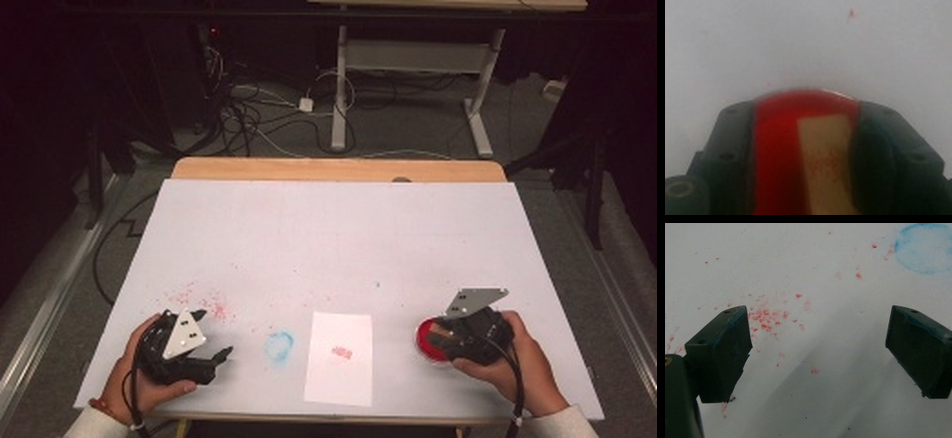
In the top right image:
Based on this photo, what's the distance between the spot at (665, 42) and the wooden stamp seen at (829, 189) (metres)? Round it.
0.10 metres
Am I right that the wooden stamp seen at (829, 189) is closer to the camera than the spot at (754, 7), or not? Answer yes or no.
Yes
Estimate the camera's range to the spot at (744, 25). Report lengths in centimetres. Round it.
16 centimetres
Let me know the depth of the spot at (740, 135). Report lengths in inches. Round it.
3 inches
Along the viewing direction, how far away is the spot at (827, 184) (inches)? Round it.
4 inches
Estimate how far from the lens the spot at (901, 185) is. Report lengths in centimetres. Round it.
8 centimetres
